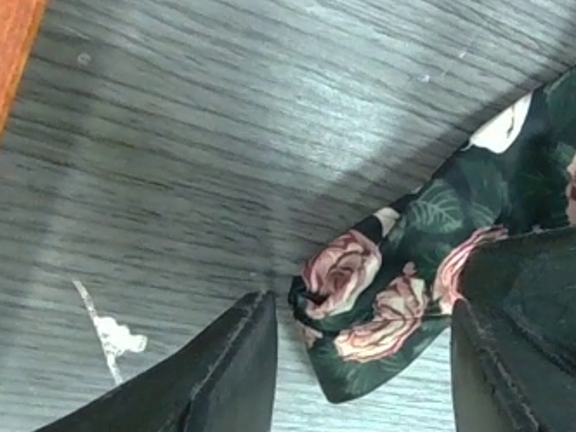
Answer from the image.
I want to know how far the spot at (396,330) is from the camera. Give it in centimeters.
15.7
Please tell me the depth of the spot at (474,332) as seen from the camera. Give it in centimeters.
11.8
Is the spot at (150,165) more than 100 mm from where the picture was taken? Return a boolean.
True
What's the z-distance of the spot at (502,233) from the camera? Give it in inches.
6.1
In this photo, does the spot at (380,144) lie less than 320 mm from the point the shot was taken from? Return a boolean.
True
